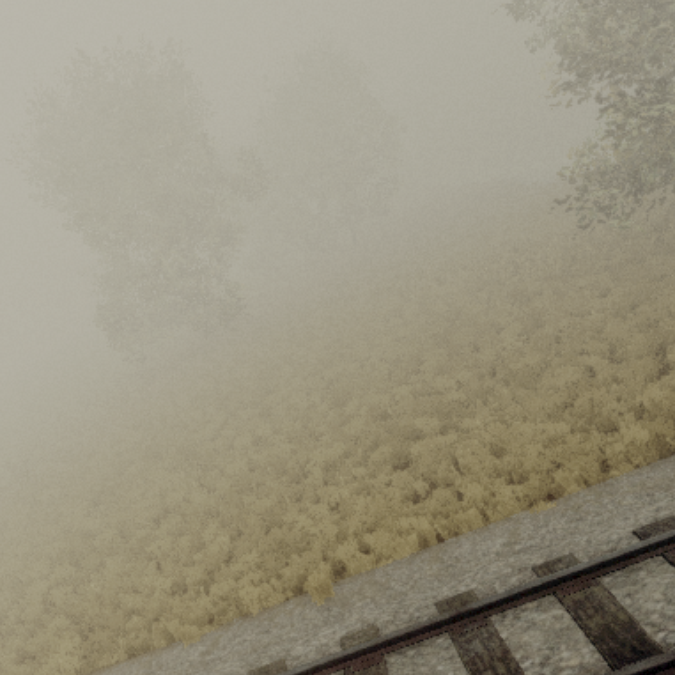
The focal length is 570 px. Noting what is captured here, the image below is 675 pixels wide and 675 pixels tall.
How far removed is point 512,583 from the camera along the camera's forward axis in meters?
7.48

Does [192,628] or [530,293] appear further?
[530,293]

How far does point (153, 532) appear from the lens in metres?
13.0

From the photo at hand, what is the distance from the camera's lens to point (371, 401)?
1594cm

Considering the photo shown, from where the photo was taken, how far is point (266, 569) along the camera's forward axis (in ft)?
35.0

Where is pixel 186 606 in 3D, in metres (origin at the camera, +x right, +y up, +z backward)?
(-2.87, -5.15, -10.00)

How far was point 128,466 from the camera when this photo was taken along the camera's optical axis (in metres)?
18.1

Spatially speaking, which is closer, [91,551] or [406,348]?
[91,551]

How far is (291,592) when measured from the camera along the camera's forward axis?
9077mm

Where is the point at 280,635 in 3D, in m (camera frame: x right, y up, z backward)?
(-0.86, -4.56, -8.08)

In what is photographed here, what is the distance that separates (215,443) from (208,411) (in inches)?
166

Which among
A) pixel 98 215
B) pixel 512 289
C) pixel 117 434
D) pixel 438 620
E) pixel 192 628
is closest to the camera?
pixel 438 620

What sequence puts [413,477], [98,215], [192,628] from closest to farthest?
1. [192,628]
2. [413,477]
3. [98,215]

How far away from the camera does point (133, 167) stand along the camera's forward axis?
26.5 m

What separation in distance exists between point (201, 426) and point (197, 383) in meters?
7.03

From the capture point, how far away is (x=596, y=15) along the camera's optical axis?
16.3 meters

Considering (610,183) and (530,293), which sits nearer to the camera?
(610,183)

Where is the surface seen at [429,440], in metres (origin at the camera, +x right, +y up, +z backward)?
(1.96, -2.29, -12.35)

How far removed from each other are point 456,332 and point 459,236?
17.5m

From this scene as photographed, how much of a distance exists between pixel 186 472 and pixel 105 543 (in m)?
3.86

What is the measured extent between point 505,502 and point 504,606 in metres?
2.88

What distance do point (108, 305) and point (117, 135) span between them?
353 inches
